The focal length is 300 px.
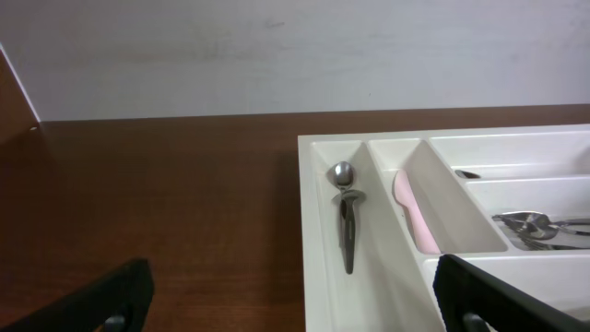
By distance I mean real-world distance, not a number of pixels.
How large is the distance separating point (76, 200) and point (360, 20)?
53.5 centimetres

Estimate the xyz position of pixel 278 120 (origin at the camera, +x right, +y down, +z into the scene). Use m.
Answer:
(-0.034, -0.092, 0.596)

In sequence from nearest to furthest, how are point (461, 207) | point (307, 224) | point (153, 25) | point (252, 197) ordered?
point (307, 224)
point (461, 207)
point (252, 197)
point (153, 25)

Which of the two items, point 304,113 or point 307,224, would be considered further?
point 304,113

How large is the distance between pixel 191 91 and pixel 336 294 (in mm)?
495

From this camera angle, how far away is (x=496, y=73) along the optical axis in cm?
57.9

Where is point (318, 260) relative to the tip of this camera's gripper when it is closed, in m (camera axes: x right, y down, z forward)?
(0.019, 0.042, 0.147)

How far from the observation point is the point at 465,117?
0.573 metres

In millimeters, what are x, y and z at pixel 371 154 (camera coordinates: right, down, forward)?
(98, -16, 388)

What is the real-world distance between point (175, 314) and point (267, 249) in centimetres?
10.4

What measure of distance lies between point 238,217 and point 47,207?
0.864ft

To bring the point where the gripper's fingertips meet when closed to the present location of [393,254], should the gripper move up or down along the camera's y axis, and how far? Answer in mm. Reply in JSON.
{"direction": "down", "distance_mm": 47}

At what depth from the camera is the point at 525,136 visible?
15.92 inches

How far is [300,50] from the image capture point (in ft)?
1.849

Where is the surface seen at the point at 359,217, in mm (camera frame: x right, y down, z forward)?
(75, 59, 350)

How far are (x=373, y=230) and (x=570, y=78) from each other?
1.886ft

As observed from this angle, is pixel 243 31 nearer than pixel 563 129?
No

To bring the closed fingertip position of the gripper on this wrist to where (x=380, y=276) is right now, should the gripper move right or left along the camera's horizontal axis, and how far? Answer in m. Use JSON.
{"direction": "right", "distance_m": 0.080}

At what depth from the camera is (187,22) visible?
0.542 meters

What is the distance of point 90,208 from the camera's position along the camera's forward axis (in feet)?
1.276

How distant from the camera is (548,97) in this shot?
602mm

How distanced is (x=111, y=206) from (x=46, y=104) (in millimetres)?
405

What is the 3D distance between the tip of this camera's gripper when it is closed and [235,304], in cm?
20.1

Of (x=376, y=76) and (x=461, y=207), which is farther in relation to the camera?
(x=376, y=76)

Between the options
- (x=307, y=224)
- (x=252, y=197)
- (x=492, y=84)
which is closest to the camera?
(x=307, y=224)

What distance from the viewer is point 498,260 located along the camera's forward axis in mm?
240

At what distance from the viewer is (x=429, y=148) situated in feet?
1.287
